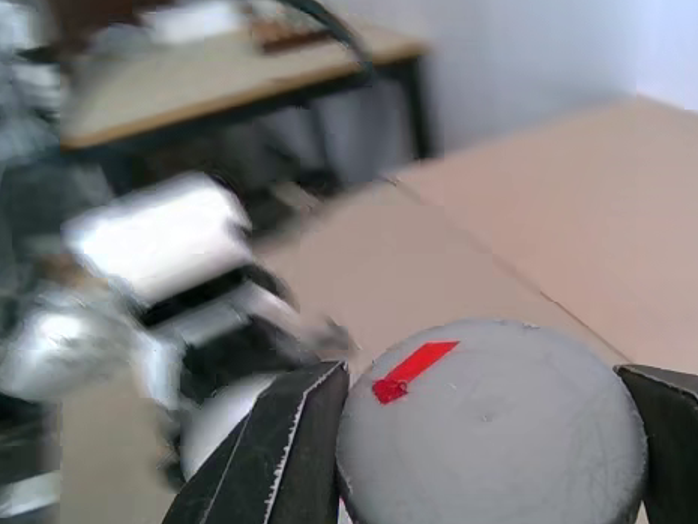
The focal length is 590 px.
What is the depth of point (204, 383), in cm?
20.4
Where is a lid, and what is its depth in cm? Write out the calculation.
Pixel: (491, 478)
Opposite edges: (338, 463), (646, 463)
Apparent size = 646 - 338 = 308 px
True size ≈ 4.4 cm
Depth = focal length · true size / apparent size = 590 · 4.4 / 308 = 8.4 cm
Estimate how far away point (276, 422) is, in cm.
7.4
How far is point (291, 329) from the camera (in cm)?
22.2
